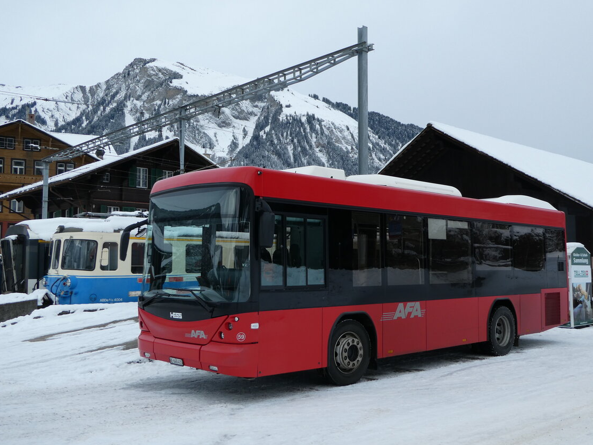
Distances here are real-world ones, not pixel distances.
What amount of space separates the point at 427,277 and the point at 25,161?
49.5 m

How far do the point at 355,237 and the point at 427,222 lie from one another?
73.0 inches

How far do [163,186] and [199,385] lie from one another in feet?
9.10

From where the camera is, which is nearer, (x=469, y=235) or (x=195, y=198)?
(x=195, y=198)

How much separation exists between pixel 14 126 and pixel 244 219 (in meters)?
50.5

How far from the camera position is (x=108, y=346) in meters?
11.8

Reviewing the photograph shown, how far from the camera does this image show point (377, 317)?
8914 millimetres

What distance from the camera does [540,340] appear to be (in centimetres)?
1423

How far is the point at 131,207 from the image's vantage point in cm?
4332

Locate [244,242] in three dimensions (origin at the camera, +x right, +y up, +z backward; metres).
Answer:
(-0.61, -0.23, -7.32)

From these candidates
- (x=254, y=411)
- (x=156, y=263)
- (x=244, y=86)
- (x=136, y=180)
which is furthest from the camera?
(x=136, y=180)

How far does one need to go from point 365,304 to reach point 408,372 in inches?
67.5

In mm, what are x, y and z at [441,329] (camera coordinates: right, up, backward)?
(2310, -1714, -10068)

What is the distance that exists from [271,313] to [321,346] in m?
0.99

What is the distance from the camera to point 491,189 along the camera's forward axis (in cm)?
2573

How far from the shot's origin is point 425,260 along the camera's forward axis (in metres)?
9.82

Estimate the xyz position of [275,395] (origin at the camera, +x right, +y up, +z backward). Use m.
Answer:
(-0.27, -2.20, -7.99)

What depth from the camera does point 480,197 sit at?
2615 cm

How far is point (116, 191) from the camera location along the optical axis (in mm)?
42138

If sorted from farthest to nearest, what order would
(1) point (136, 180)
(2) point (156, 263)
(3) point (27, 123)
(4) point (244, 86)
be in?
1. (3) point (27, 123)
2. (1) point (136, 180)
3. (4) point (244, 86)
4. (2) point (156, 263)

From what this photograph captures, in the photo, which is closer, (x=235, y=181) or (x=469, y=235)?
(x=235, y=181)

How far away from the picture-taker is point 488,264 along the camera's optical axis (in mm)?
11277

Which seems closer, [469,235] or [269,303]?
[269,303]
